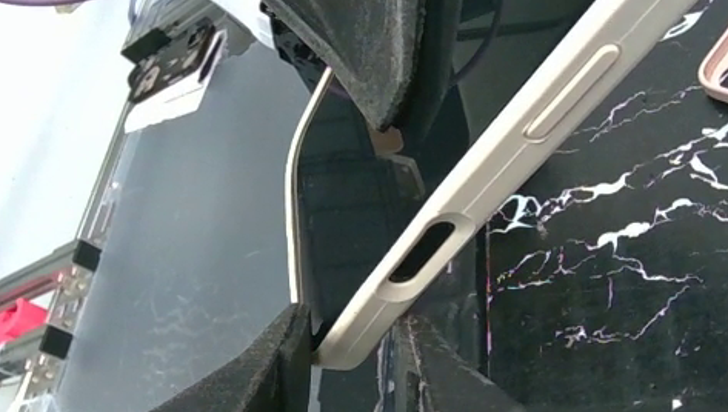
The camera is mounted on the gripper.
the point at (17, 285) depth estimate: 84cm
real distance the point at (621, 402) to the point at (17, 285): 77cm
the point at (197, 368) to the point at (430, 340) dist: 46cm
